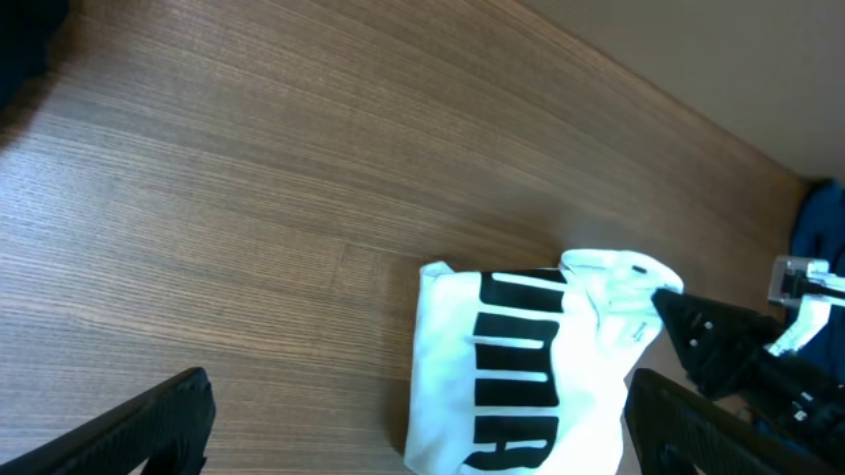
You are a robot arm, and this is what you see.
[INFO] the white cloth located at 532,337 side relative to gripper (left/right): right
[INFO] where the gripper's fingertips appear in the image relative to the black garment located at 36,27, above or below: below
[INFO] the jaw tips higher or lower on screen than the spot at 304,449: higher
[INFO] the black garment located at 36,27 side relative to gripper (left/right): left
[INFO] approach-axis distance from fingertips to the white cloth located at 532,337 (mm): 220
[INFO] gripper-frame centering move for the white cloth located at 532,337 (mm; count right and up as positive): [93, -164]
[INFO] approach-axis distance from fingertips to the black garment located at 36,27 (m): 0.217
